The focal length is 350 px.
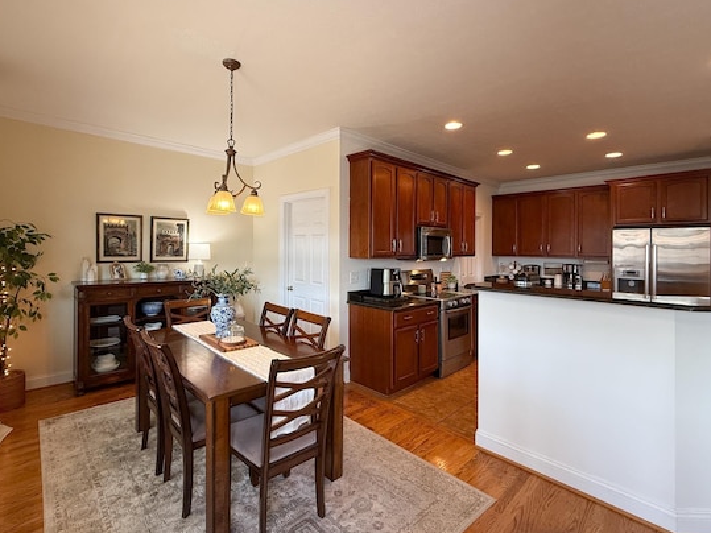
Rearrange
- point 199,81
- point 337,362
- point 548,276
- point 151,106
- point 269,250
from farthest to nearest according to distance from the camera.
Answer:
point 548,276, point 269,250, point 151,106, point 199,81, point 337,362

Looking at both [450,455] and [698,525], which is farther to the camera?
[450,455]

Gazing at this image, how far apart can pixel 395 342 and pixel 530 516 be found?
1682 millimetres

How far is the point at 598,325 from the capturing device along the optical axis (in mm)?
2181

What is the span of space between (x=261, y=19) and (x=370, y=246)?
224cm

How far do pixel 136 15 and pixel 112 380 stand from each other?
3.25 m

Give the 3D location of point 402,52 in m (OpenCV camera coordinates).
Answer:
(0.29, -1.38, 2.17)

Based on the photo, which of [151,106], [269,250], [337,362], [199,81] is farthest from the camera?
[269,250]

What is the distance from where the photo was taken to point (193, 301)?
308 cm

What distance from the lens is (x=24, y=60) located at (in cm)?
215

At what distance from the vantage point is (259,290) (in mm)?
4820

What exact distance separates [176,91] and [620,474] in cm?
400

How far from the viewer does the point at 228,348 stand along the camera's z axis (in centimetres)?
224

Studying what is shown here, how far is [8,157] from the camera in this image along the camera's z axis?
3.00 meters

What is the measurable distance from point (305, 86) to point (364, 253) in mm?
1721

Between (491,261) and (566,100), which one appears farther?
(491,261)

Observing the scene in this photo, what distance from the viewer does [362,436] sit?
2.78 meters

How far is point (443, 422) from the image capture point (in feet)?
10.1

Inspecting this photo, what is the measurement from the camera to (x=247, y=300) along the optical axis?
15.8 feet

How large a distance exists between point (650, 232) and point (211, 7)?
5430 mm

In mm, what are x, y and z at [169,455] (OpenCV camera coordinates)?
(-1127, 1132, 2057)

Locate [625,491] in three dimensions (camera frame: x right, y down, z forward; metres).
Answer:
(1.50, 1.25, 2.14)

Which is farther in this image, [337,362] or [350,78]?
[350,78]
